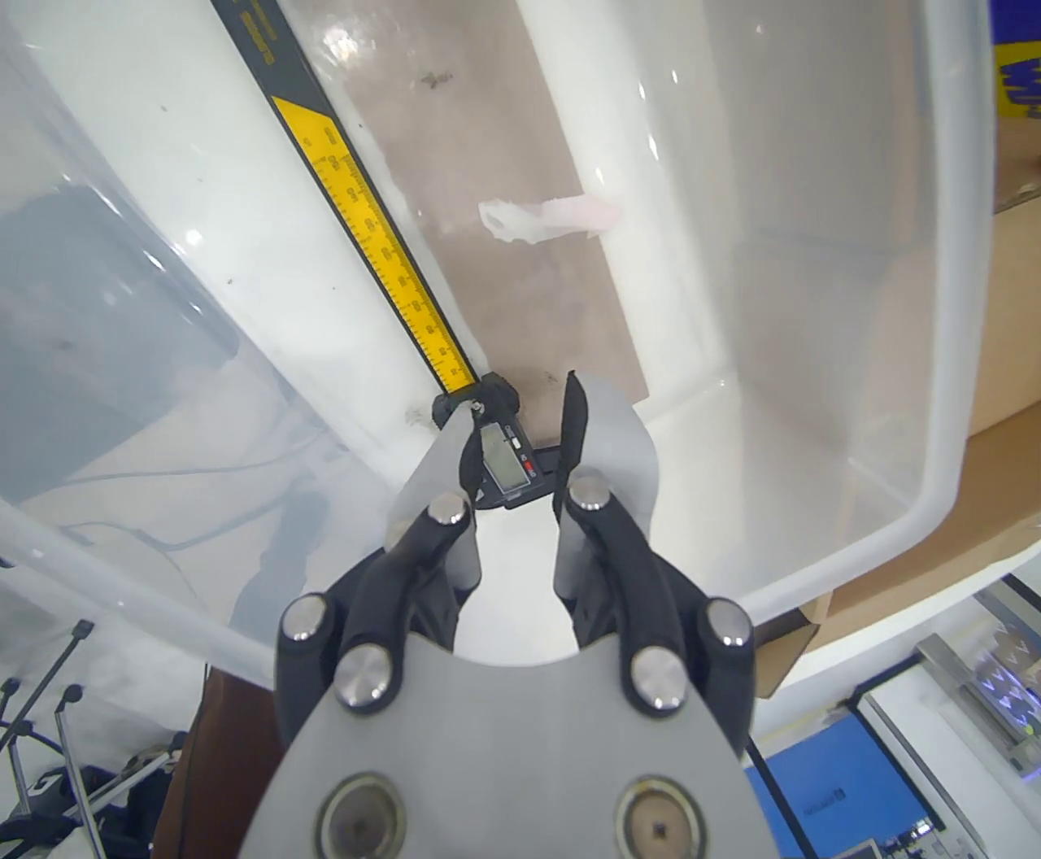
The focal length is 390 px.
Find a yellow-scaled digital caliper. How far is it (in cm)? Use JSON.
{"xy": [383, 235], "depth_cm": 12.7}
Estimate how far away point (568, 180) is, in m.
0.133
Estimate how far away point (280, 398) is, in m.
0.157
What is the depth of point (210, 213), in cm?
12.3
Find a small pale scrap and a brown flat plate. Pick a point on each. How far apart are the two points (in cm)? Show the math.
Small pale scrap: at (546, 218), depth ≈ 13.9 cm
Brown flat plate: at (505, 147), depth ≈ 12.6 cm
Offset across the image ≈ 2.2 cm
Depth offset = 13.9 - 12.6 = 1.3 cm
Total distance = √(offset across the image² + depth offset²) = √(2.2² + 1.3²) = 2.6 cm
